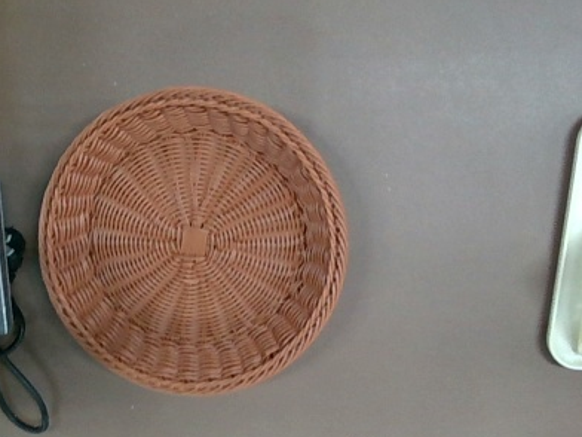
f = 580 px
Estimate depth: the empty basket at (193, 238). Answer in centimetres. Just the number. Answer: 57.4
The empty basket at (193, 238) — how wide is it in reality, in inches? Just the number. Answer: 11.3
